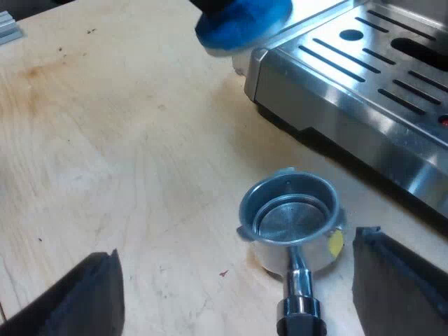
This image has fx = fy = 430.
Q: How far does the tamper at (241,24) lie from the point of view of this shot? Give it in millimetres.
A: 203
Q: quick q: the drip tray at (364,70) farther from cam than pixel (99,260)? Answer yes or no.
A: yes
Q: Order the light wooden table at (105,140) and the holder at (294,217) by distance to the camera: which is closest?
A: holder
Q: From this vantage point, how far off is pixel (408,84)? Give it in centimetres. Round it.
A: 29
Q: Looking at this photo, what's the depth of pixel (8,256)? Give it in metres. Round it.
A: 0.29
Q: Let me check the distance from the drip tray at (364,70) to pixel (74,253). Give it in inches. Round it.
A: 9
